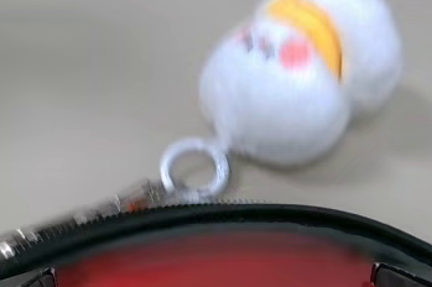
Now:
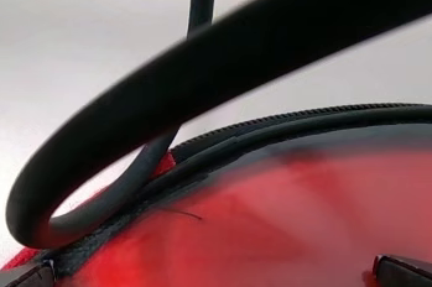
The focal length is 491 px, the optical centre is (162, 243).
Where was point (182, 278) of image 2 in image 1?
out of view
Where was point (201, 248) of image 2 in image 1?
out of view
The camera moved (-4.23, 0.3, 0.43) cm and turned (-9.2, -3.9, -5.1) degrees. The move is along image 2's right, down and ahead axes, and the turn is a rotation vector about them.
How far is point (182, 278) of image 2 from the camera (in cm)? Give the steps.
In image 1: out of view, so can't triangulate
Depth ≈ 10.4 cm
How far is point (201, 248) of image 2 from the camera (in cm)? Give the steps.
In image 1: out of view, so can't triangulate
Depth ≈ 10.7 cm
